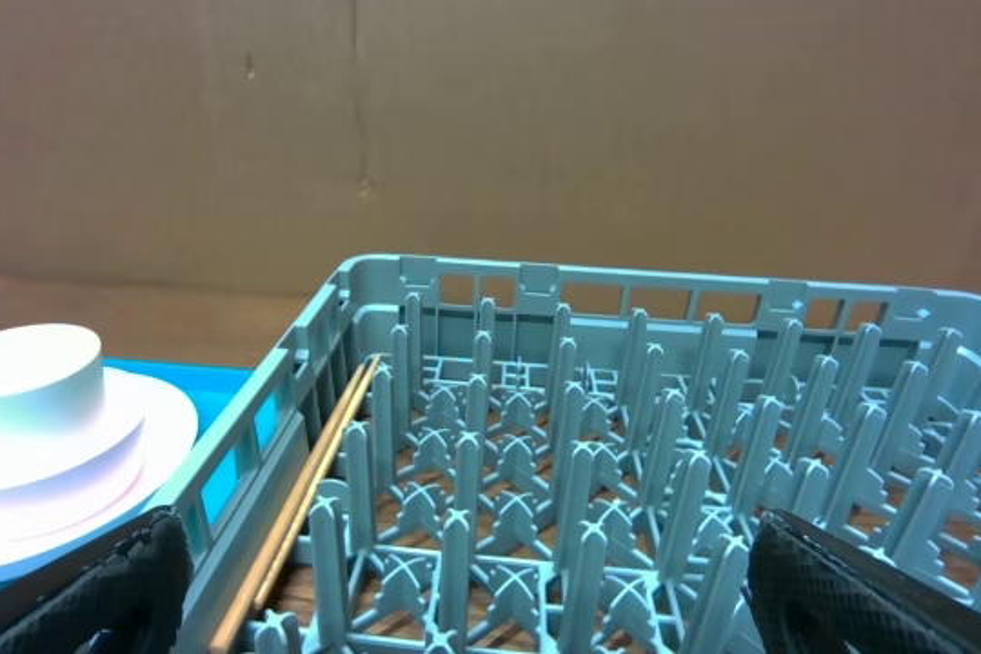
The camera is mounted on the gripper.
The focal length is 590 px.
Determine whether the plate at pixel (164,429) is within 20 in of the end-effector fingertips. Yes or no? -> Yes.
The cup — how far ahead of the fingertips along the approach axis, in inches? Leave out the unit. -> 8
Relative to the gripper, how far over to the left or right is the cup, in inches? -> left 9
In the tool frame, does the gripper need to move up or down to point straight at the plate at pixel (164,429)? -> down
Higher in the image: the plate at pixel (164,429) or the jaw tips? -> The plate at pixel (164,429).
